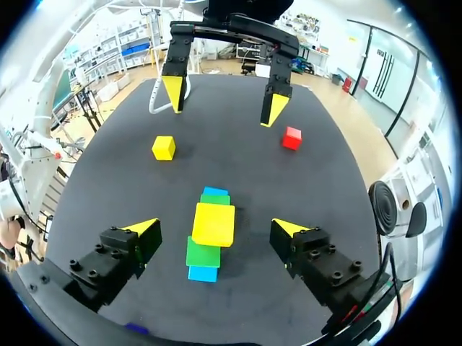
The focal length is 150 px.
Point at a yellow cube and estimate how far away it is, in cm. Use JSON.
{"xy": [164, 147], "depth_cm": 23.3}
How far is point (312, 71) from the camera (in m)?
3.02
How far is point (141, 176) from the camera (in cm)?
23.3
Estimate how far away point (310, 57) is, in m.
2.81
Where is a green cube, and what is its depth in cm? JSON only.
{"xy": [199, 255], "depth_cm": 11.8}
